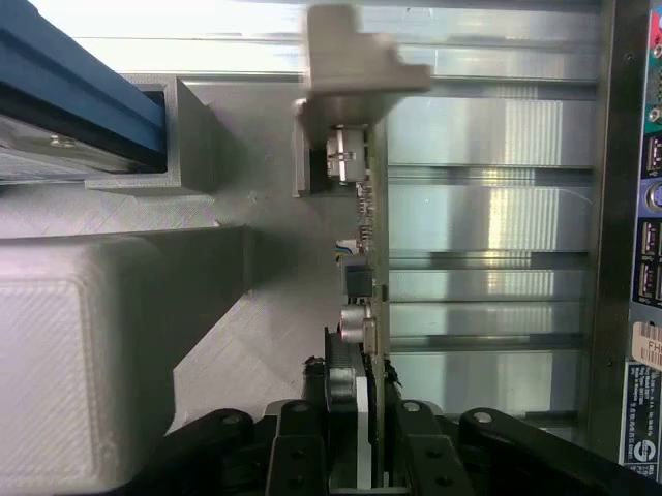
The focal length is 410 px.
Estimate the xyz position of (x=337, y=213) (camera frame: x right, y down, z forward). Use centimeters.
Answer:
(0.3, -1.8, 18.3)

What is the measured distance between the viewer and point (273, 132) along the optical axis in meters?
0.179

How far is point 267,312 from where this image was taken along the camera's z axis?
0.185m

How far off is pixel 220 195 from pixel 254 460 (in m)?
0.116

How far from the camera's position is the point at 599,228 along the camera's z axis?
6.92 inches

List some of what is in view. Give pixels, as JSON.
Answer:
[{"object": "gpu", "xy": [364, 259]}]

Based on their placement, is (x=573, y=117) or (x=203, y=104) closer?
(x=203, y=104)

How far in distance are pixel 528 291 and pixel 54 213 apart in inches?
8.60

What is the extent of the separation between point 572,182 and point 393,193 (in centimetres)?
8.5

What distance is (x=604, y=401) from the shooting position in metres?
0.183

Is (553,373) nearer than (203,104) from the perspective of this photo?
No

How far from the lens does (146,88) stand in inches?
5.36

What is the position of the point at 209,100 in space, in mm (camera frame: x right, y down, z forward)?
(-53, -67, 177)

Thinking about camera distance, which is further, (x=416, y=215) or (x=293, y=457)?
(x=416, y=215)

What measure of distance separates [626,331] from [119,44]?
259 millimetres

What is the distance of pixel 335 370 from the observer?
0.120 metres

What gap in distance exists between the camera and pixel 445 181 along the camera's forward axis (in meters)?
0.189

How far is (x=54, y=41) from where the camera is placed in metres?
0.083
